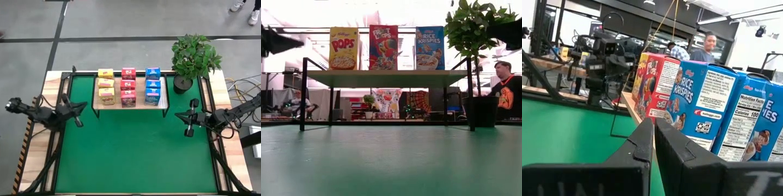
Please estimate how far pixel (649, 33) lies from the blue boxes located at (706, 103). Answer: 4.45 meters
Distance from camera to the blue boxes located at (706, 103): does it exceed 0.15 meters? Answer: yep
quick q: pixel (666, 35) under 1.8 meters from the cam? Answer: nope
Measure how far pixel (673, 12) and pixel (656, 27) are from each other. Answer: 0.53 meters
How far is pixel (648, 71) from me, looking through this camera? Answer: 0.35 meters
how far pixel (666, 35) from pixel (595, 98) Answer: 4.05 meters
i need the depth for pixel (595, 98) Answer: 0.71 meters
